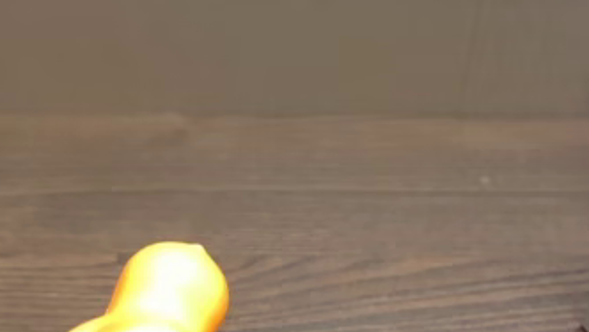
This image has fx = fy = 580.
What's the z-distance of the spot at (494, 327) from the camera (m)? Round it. 0.35
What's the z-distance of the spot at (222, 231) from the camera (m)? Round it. 0.42
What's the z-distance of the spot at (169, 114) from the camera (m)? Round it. 0.60
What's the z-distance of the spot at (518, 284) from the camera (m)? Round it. 0.39
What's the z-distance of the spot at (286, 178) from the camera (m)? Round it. 0.49
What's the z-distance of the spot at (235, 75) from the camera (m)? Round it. 0.59
